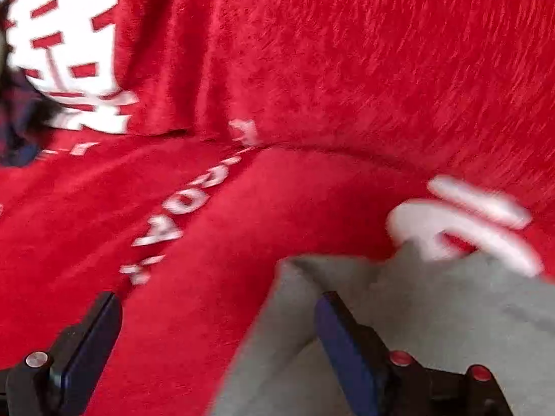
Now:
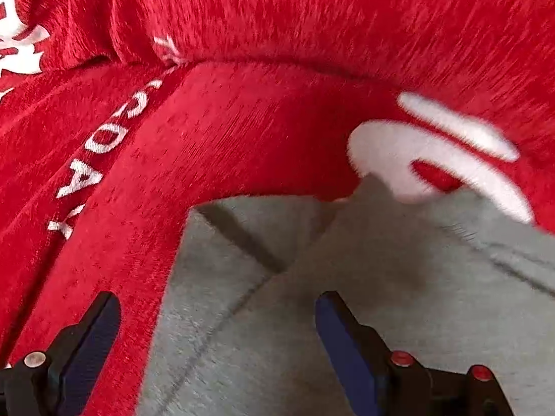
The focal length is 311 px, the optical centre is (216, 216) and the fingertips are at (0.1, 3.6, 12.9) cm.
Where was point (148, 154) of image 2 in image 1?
[226, 218]
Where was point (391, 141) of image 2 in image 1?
[423, 217]
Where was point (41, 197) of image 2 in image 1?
[117, 244]
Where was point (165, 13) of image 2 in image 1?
[248, 102]
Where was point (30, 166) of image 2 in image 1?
[108, 215]
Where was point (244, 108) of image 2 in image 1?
[308, 188]
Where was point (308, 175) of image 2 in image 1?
[356, 243]
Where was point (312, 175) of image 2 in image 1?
[360, 243]
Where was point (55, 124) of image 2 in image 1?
[134, 182]
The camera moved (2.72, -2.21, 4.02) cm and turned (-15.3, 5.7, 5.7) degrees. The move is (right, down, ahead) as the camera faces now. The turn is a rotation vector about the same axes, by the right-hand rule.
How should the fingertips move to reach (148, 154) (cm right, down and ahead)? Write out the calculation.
Match in image 1: (226, 218)
Lens distortion: small
With the camera's turn undone = (226, 218) rotated by (15.3, -5.7, -5.7) degrees = (191, 134)
Disparity in x = 191 − 148 = 43 px
Pixels from centre = 191 − 216 = -25 px
Depth = (focal length × move right − pixels from centre × move ahead) ÷ disparity = (311 × 2.72 − (-25) × 4.02) ÷ 43 = (845.92 − (-100.5)) ÷ 43 = 946.42 ÷ 43 = 22.0 cm
Right of the camera ≈ -5.0 cm
Down from the camera ≈ -4.5 cm
From the fingertips = (right, down, depth) − fingertips = (-5.0, -4.5, 22.0) − (0.1, 3.6, 12.9) = (-5.1, -8.1, 9.1) cm
Between the fingers? no
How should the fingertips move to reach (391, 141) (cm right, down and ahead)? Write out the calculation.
Match in image 1: (423, 217)
Lens distortion: too large to triangulate
Depth ≈ 16.5 cm
Right of the camera ≈ 10.7 cm
Down from the camera ≈ -4.5 cm
From the fingertips = (right, down, depth) − fingertips = (10.7, -4.5, 16.5) − (0.1, 3.6, 12.9) = (10.6, -8.1, 3.6) cm
Between the fingers? no
